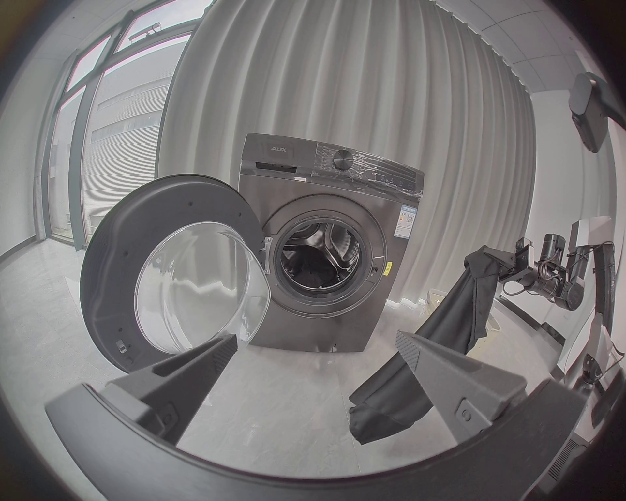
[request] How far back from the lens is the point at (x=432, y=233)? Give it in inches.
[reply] Approximately 41 in.
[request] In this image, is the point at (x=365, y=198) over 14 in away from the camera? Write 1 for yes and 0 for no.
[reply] 1
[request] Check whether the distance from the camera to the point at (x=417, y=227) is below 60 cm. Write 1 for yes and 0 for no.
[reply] 0
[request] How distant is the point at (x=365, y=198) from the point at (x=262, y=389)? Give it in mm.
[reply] 764 mm or so.
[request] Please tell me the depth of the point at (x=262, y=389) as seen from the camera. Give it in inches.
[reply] About 20 in from the camera.
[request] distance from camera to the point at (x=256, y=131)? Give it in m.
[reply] The point at (x=256, y=131) sits about 0.73 m away.
